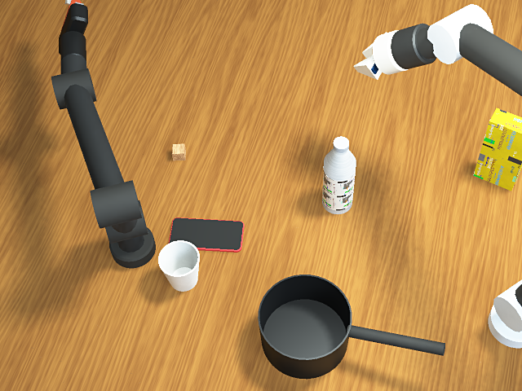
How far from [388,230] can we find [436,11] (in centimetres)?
64.9

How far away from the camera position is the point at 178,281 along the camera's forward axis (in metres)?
1.61

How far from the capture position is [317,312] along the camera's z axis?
1.62 meters

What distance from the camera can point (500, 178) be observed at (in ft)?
5.75

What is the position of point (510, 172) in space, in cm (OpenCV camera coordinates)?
(50.9, -4.8, 172.3)

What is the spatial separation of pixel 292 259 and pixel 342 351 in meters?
0.24

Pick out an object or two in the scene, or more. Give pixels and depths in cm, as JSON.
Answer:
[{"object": "pot", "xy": [317, 327], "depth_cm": 160.5}, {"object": "bottle", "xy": [338, 177], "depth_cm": 164.2}]

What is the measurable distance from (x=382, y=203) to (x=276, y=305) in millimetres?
331

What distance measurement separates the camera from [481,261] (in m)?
1.68

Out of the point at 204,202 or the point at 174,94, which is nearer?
the point at 204,202

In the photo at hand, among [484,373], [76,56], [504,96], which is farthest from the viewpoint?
[504,96]

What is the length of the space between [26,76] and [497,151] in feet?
3.59

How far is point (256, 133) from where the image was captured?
187.8 centimetres

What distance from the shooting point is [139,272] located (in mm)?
1691

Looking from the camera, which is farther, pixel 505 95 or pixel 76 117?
pixel 505 95

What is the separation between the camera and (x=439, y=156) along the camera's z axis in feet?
5.98

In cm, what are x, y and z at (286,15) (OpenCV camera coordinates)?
(6.3, -44.4, 208.1)

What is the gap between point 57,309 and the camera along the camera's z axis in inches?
65.01
